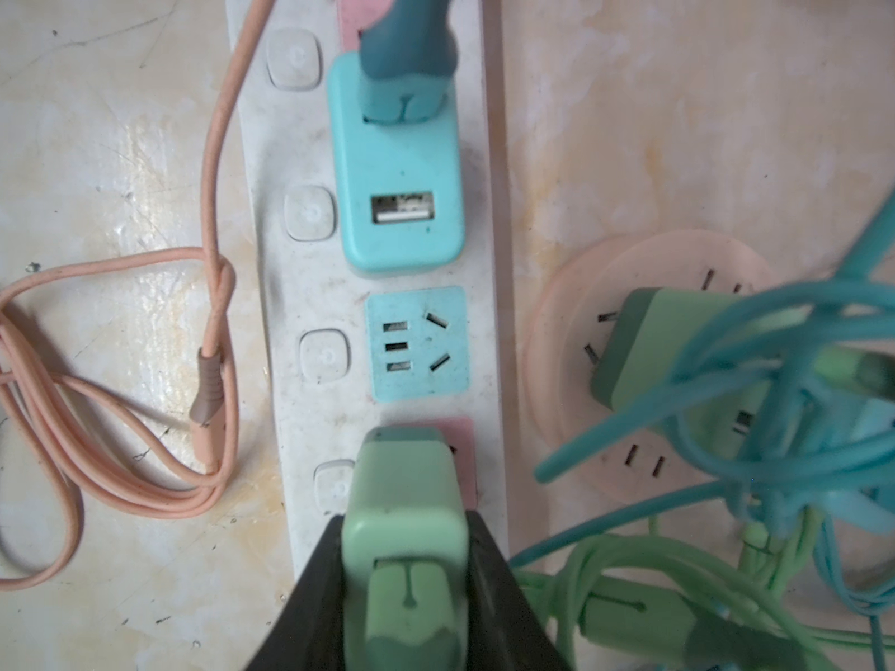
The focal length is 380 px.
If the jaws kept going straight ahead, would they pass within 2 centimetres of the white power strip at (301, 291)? Nope.
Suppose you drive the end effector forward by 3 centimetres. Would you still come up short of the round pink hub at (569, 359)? Yep.
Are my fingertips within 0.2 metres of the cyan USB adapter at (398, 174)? Yep.
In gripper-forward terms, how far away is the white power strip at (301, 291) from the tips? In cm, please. 4.9 centimetres.
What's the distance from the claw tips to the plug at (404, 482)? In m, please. 0.019 metres.
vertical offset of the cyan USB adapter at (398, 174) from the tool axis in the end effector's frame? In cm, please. Up 7.8 centimetres.
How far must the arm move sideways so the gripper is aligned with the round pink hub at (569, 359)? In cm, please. Right 6.0 centimetres.
